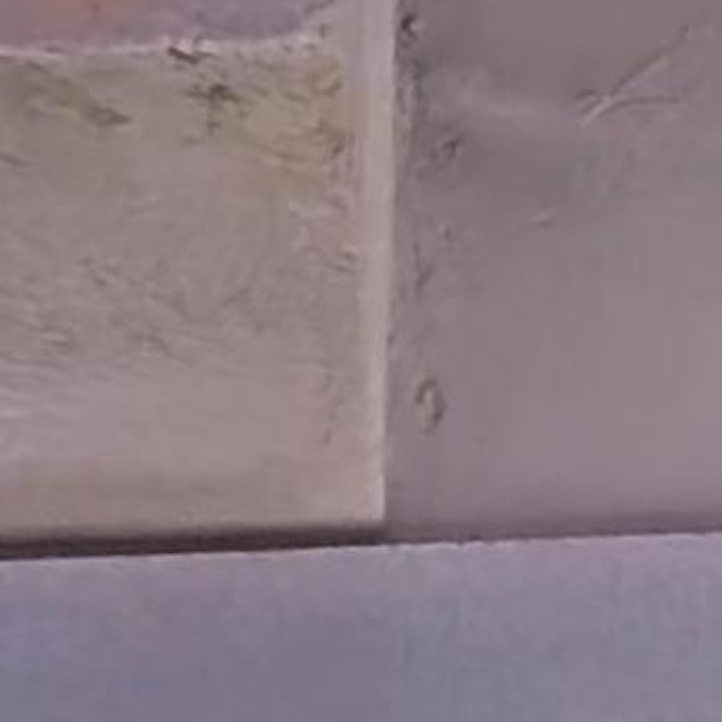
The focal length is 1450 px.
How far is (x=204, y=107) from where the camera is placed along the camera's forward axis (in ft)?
1.650

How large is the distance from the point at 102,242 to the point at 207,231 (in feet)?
0.138

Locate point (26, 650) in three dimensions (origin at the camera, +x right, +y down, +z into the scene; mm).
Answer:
(-168, 146, 772)

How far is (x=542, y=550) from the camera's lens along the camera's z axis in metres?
0.769

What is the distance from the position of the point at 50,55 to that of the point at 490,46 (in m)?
0.574

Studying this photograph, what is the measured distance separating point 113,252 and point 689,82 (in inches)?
21.28

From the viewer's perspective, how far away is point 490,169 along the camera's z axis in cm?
95.5

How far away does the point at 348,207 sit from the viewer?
54.9 cm

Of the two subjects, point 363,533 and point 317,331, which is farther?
point 363,533

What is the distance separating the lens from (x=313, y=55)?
1.592ft

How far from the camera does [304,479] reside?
74.7 centimetres

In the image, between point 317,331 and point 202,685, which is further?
point 202,685

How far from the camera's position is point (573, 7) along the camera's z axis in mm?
1026

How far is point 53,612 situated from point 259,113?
0.371 metres

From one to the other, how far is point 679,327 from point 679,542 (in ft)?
0.530

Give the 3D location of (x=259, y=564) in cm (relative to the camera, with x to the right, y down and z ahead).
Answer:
(-5.3, 10.8, 78.9)

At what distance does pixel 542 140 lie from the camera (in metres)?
0.966

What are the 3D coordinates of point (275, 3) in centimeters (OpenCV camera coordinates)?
(-2.8, -11.9, 47.9)

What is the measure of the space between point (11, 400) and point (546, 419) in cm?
31.3

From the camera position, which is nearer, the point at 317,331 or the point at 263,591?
the point at 317,331

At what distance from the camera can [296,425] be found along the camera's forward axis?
0.698 metres
